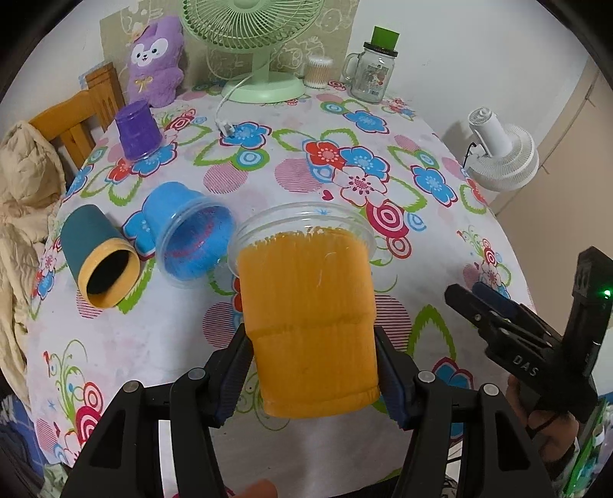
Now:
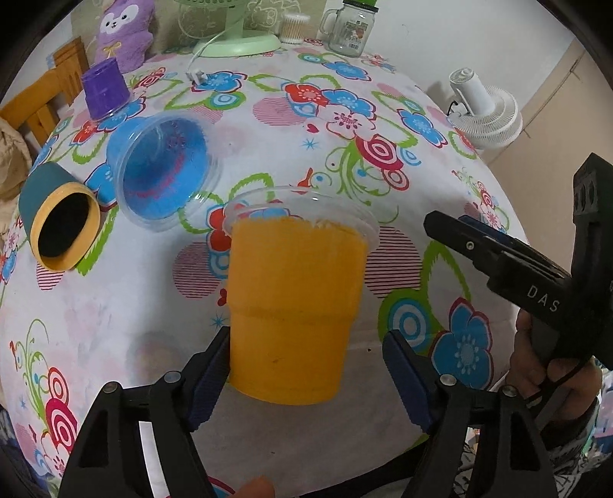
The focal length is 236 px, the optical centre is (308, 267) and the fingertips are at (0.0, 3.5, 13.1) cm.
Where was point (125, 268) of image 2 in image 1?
[161, 315]
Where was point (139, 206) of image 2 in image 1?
[175, 268]
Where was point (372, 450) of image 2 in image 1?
[352, 477]
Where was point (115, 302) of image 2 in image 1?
[152, 342]
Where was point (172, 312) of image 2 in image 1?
[201, 355]
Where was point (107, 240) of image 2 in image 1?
[145, 287]
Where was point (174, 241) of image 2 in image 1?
[204, 298]
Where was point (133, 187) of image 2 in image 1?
[169, 248]
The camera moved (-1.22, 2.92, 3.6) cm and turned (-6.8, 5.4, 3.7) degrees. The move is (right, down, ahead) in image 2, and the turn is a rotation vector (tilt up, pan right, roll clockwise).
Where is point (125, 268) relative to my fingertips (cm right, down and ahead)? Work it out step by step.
In image 1: (161, 315)
Lens distortion: too large to triangulate
Depth ≈ 12.6 cm
Right of the camera ≈ -12.6 cm
Down from the camera ≈ 0.1 cm
Offset = (right, down, depth) − fingertips = (-12.6, 0.1, 12.6) − (0.0, 3.5, 13.1) = (-12.6, -3.4, -0.5) cm
Would the fingertips close on that exact spot? no
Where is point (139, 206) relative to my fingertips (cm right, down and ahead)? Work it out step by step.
In image 1: (175, 268)
Lens distortion: too large to triangulate
Depth ≈ 12.6 cm
Right of the camera ≈ -11.5 cm
Down from the camera ≈ -4.1 cm
Offset = (right, down, depth) − fingertips = (-11.5, -4.1, 12.6) − (0.0, 3.5, 13.1) = (-11.5, -7.6, -0.5) cm
Would the fingertips close on that exact spot? no
